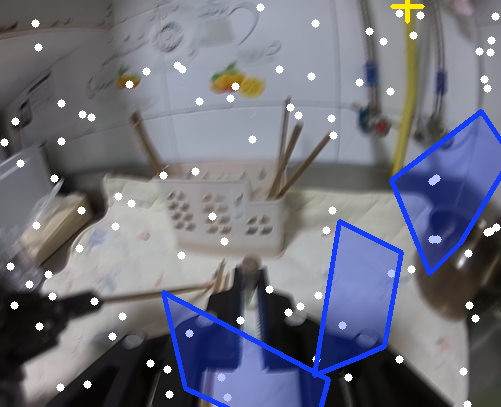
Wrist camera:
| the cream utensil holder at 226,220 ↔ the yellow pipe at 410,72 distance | 16 in |
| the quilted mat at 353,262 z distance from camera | 13 in |
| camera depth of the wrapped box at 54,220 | 17 in |
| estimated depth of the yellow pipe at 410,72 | 11 in |
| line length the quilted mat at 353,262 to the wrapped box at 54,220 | 26 in |
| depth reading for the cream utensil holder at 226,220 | 14 in |
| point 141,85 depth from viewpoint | 16 in |
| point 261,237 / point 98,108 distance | 19 in |
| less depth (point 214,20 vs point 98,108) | Point 214,20 |
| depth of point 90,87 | 17 in |
